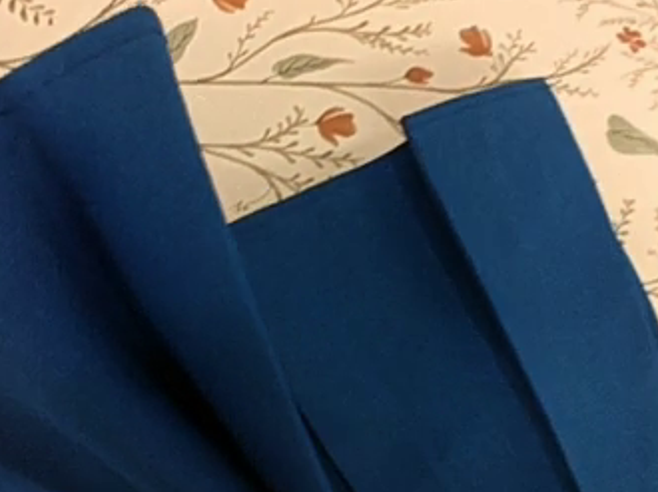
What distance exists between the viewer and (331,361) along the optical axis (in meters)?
0.22

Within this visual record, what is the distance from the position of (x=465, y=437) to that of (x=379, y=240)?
7.2 cm

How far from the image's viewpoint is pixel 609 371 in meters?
0.22

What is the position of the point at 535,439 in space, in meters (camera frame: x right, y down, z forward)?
(0.069, 0.064, 0.213)

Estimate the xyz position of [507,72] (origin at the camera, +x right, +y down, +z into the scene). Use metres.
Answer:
(0.075, -0.074, 0.277)

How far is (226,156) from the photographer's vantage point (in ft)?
0.84

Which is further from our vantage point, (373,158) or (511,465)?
(373,158)

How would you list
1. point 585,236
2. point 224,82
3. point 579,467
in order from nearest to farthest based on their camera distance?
point 579,467 < point 585,236 < point 224,82

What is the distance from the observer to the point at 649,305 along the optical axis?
25.2 centimetres

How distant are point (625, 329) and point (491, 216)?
0.06 metres

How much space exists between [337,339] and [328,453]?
3.8 centimetres

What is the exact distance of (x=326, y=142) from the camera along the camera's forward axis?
260mm

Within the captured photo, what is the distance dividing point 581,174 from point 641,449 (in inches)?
4.00

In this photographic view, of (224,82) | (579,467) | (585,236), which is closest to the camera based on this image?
(579,467)

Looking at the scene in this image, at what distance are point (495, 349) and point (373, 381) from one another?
0.04 meters

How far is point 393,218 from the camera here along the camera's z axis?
0.766 feet

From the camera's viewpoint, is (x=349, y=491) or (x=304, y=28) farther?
(x=304, y=28)

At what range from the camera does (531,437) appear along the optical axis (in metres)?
0.21

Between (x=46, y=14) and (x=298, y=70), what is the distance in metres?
0.11

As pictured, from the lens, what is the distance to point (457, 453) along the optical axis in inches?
8.37

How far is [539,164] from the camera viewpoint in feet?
0.77

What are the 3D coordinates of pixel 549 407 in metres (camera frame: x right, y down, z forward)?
(0.073, 0.053, 0.212)
